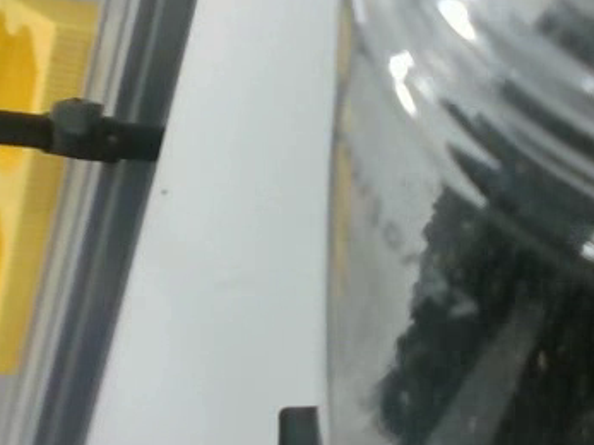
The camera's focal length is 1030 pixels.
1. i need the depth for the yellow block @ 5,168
Estimated at 80.5cm.
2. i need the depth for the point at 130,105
Estimated at 74.7cm.
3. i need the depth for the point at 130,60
Estimated at 73.4cm.
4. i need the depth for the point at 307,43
Estimated at 52.4cm.
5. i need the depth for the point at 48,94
Estimated at 76.3cm.
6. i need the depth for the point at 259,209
Estimated at 54.9cm.
